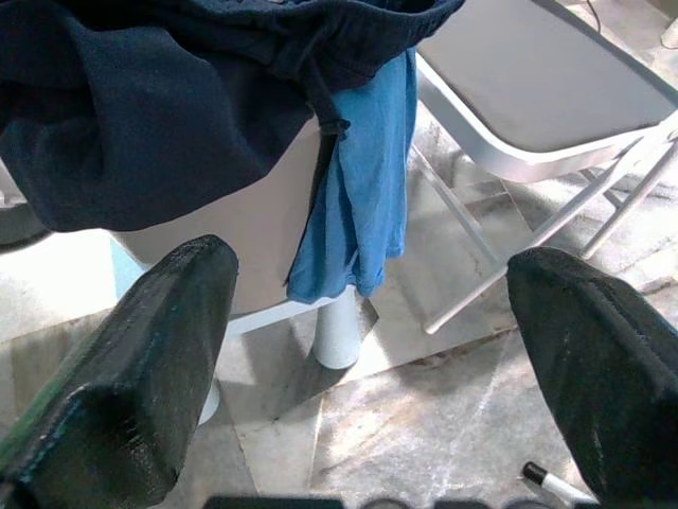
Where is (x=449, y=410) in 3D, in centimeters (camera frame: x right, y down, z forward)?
(19.1, 27.3, 72.9)

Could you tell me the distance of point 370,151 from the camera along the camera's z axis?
295 mm

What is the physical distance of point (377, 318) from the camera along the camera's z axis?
815 mm

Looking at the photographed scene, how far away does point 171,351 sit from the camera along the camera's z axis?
0.068m

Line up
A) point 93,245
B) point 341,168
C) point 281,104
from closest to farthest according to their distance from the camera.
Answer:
point 281,104
point 341,168
point 93,245

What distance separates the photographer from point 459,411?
729 mm

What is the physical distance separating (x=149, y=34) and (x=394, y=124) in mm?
181

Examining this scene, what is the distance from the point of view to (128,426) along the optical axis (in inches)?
2.35

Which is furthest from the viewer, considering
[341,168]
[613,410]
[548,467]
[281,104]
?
[548,467]

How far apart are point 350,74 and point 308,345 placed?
60.2 cm

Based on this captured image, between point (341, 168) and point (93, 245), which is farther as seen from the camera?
point (93, 245)

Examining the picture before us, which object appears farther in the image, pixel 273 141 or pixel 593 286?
pixel 273 141

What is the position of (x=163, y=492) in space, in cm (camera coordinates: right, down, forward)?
(-2.9, 4.0, 7.1)

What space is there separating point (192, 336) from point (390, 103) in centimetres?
25.0

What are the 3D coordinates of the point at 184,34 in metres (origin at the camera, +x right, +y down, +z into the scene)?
(-0.068, -0.097, 0.194)

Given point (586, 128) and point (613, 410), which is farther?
point (586, 128)

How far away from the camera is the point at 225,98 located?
203 millimetres

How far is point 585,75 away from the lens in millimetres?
579

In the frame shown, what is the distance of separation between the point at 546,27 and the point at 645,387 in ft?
2.405

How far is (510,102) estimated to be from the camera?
0.522m

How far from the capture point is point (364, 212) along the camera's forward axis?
13.00 inches

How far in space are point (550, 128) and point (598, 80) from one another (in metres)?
0.150

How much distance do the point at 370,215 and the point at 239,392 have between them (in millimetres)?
511
